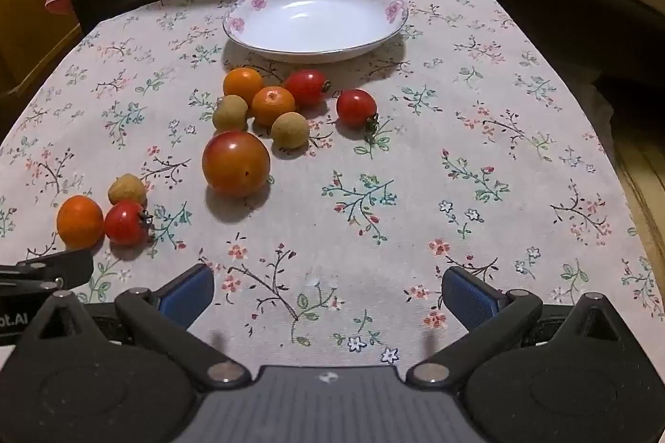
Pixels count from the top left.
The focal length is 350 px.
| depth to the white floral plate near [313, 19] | 14.1 in |
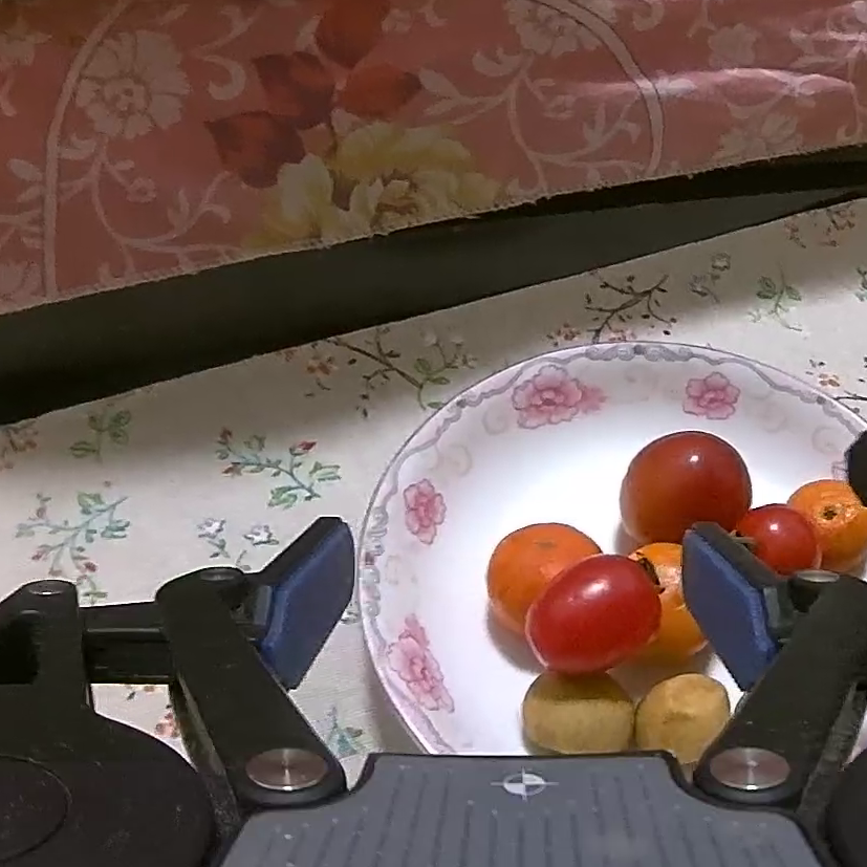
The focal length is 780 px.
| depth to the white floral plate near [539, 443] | 10.9 in |
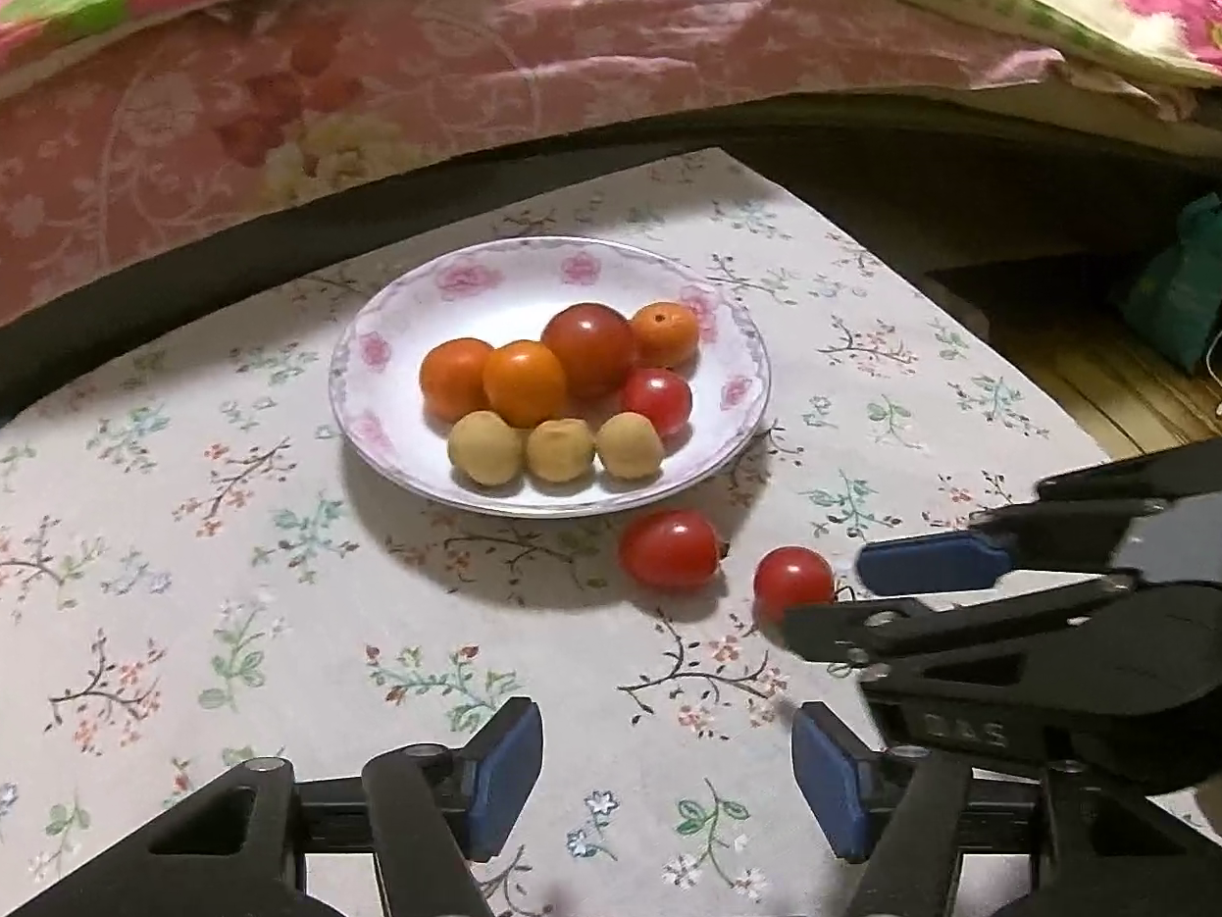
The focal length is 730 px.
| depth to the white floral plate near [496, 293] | 13.7 in |
